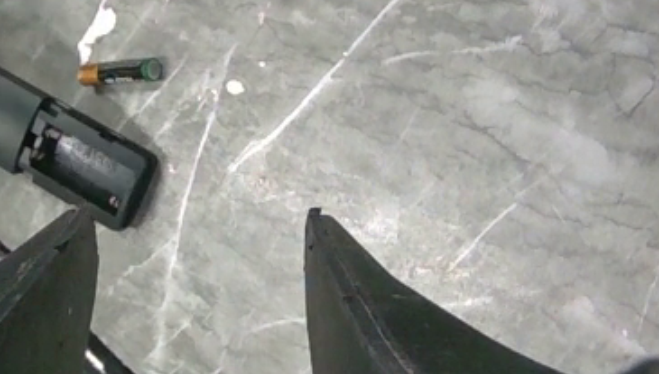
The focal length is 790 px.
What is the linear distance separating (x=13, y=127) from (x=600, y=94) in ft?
0.768

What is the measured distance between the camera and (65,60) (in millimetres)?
351

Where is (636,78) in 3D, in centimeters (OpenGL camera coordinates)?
(8.5, 3.1, -23.0)

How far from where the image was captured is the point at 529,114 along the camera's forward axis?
0.805ft

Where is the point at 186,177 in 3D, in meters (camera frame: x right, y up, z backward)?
(-0.059, 0.004, -0.317)

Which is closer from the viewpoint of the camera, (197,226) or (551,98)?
(551,98)

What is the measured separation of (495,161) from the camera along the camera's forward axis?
252 mm

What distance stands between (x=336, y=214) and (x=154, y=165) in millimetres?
89

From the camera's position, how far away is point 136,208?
32.8 centimetres

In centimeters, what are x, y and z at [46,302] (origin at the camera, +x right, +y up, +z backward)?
(-3.8, -1.6, -10.3)

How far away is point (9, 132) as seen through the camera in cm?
32.9

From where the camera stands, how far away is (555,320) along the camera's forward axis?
246mm

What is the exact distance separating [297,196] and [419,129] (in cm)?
5.4

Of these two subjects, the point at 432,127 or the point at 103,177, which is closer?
the point at 432,127

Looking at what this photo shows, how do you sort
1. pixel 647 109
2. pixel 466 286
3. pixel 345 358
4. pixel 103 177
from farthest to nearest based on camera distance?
1. pixel 103 177
2. pixel 466 286
3. pixel 647 109
4. pixel 345 358

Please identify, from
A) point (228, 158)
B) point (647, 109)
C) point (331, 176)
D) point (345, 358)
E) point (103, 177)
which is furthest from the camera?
point (103, 177)

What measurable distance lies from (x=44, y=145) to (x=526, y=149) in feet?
0.674

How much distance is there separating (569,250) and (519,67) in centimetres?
5.6

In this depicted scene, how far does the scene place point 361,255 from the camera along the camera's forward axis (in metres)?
0.119

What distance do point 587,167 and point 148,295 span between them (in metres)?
0.185

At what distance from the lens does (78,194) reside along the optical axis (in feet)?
1.095

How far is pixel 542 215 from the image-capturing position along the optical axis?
0.246 m
